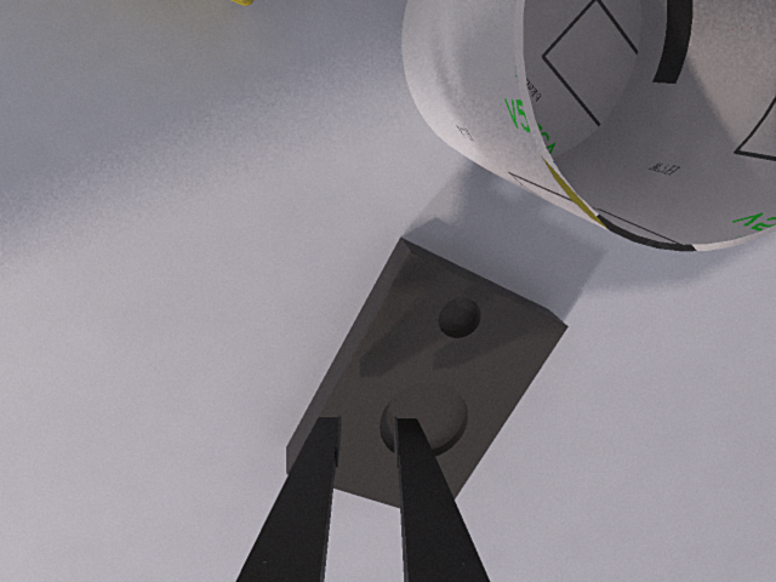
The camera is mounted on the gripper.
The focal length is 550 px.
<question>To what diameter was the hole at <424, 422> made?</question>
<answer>About 3 centimetres.</answer>
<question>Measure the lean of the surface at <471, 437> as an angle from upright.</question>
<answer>About 89°.</answer>
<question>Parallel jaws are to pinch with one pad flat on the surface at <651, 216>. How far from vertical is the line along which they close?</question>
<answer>About 90°.</answer>
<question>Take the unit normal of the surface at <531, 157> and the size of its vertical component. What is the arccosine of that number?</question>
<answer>About 90°.</answer>
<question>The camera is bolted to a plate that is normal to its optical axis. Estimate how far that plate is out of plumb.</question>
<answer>About 66°.</answer>
